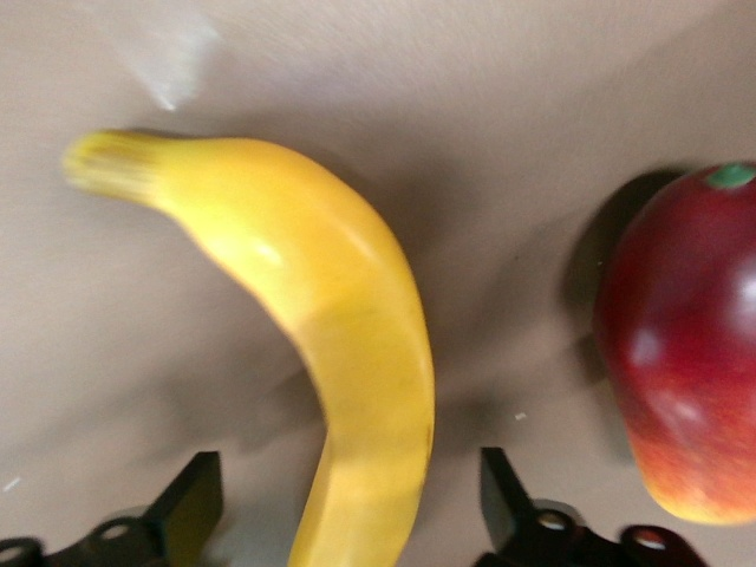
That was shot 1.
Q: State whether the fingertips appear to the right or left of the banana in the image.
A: right
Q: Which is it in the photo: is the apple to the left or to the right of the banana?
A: right
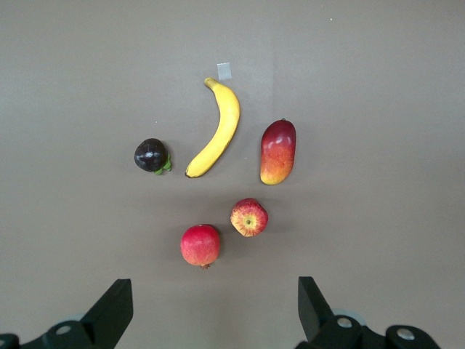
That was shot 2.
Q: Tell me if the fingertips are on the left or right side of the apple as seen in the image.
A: left
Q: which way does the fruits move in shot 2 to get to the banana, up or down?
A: up
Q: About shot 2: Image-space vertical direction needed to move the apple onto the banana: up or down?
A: up
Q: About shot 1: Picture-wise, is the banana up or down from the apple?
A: up
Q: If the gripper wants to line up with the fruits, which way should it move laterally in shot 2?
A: left
